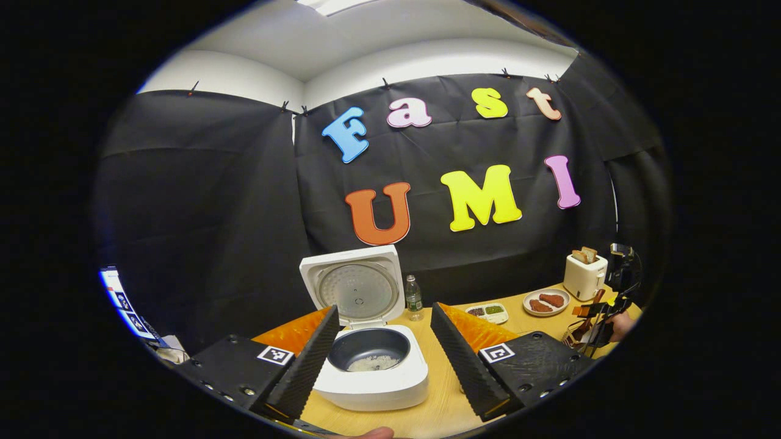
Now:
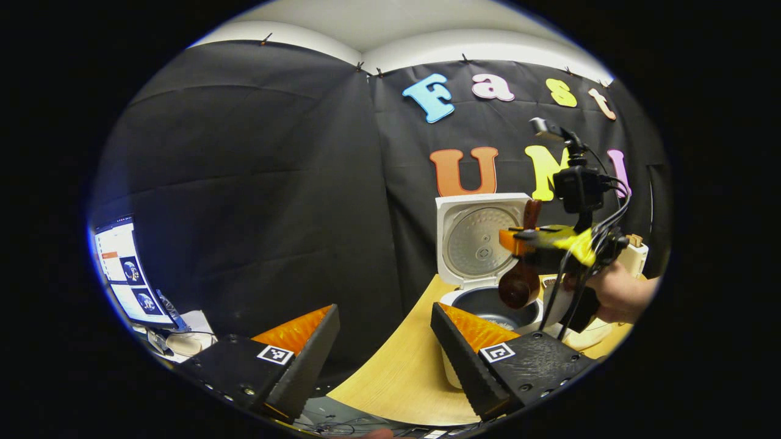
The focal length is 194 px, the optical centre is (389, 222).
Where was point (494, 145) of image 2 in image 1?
[407, 179]
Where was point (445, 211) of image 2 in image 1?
[307, 270]
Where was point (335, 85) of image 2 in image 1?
[257, 134]
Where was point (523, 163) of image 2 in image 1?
[438, 193]
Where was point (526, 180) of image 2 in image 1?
[442, 211]
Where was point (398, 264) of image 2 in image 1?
hidden
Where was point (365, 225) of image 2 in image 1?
[290, 267]
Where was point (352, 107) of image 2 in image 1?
[273, 154]
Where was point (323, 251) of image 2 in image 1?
[256, 292]
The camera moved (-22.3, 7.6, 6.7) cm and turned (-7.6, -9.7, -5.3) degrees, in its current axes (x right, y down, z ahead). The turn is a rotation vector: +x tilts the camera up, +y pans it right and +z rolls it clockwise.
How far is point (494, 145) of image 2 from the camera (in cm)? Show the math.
Same point in image 1: (407, 179)
Lens distortion: too large to triangulate
Estimated depth ≈ 69.9 cm
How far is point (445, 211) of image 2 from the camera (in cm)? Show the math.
Same point in image 1: (307, 270)
Lens distortion: too large to triangulate
Estimated depth ≈ 35.6 cm
